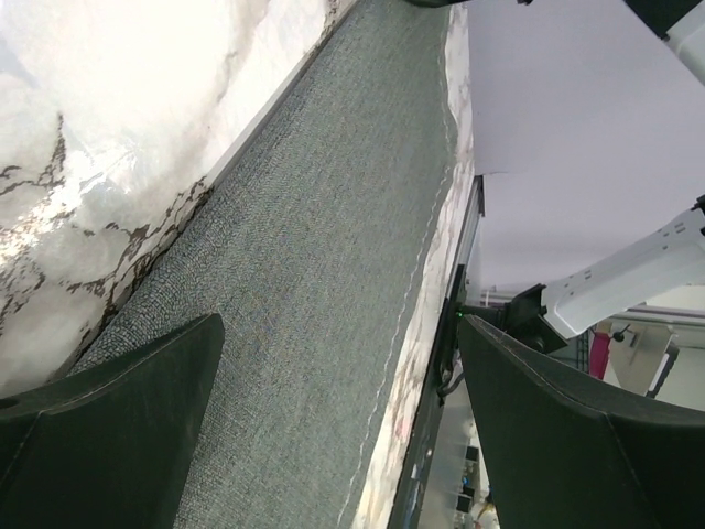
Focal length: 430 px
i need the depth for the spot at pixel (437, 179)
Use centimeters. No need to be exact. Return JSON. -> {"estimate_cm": 48}
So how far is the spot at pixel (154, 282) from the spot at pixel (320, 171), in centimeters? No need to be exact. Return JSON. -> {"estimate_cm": 12}
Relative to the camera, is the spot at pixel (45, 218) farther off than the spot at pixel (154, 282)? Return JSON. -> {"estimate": false}
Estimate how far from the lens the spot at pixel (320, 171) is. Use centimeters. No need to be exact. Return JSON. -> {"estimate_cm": 22}
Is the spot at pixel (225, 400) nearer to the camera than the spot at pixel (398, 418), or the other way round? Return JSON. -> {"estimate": "spot at pixel (225, 400)"}
